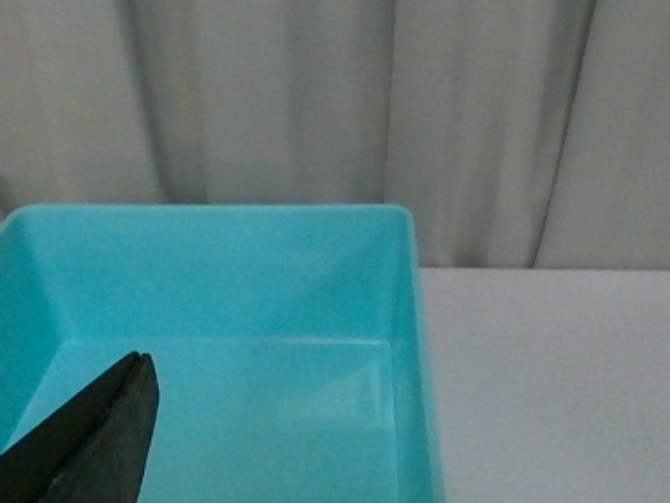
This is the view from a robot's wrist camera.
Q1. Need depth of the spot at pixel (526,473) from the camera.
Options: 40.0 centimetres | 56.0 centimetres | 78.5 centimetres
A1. 40.0 centimetres

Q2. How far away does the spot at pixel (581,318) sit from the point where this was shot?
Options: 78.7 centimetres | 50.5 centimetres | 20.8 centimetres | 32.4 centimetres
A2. 50.5 centimetres

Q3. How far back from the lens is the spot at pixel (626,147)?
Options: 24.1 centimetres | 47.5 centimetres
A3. 47.5 centimetres

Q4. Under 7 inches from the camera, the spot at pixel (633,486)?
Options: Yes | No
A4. No

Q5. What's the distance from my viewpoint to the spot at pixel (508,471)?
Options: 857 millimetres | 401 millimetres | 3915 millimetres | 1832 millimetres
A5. 401 millimetres

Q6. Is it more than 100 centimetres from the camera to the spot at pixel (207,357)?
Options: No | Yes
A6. No

